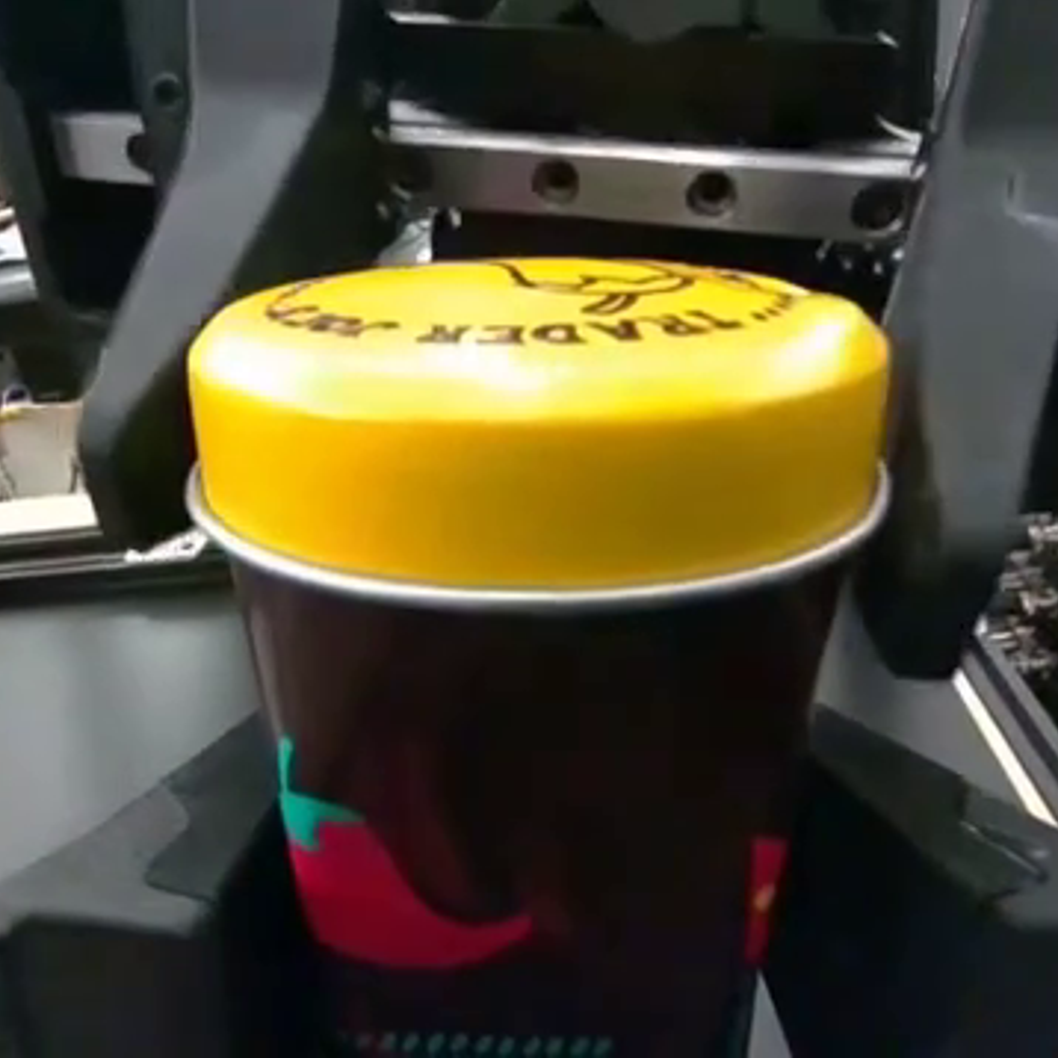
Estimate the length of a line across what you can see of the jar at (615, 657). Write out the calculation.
Physical size ≈ 3.8 cm
Edge pixels: (255, 657), (820, 657)
Size in pixels = 820 − 255 = 565 px
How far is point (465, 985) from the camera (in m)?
0.069
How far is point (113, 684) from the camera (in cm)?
50.6
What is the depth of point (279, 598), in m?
0.061
